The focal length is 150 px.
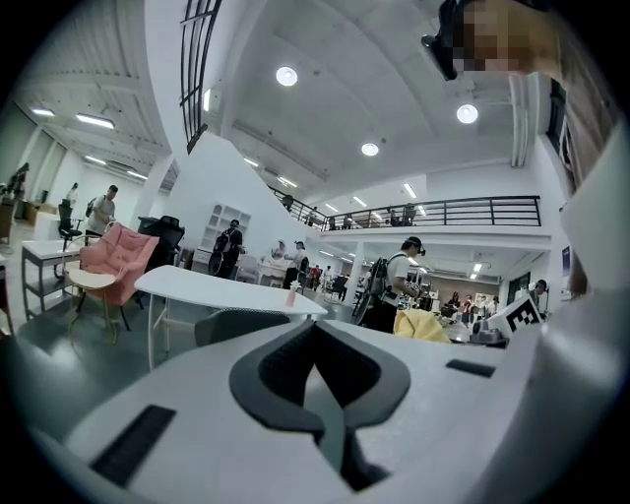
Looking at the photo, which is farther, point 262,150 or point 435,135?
point 262,150

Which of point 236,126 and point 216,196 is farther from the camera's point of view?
point 236,126

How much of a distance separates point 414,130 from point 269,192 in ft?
16.272

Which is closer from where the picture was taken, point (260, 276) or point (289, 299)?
point (289, 299)

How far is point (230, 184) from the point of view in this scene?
3.297 meters

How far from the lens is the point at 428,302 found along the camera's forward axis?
353.1 cm

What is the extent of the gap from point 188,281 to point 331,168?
7647 mm

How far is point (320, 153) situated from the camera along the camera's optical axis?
603.7 centimetres

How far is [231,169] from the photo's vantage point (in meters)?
3.281

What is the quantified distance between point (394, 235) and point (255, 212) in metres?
4.106

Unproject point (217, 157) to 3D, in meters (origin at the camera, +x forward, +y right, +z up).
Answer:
(3.012, -2.471, 2.347)

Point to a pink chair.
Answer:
[112,271]

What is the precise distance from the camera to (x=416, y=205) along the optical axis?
160.53 inches

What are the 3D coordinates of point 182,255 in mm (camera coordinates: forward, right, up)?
(2415, -2656, -122)

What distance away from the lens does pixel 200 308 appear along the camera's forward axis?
3.139 feet

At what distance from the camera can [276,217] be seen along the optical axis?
426.0 cm

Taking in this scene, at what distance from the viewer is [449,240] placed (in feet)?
9.735

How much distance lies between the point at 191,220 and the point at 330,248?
6.059m
